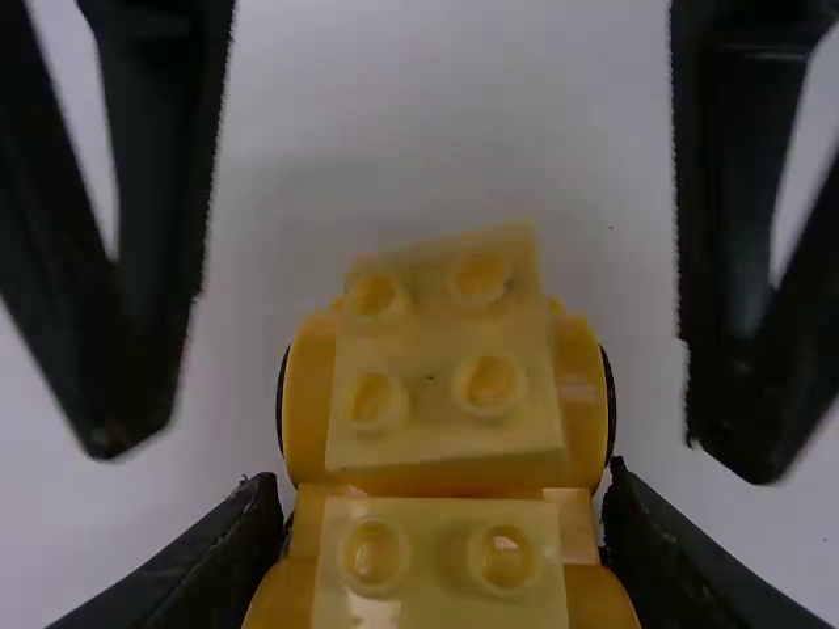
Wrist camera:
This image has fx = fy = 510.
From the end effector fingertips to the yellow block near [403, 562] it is 3cm.
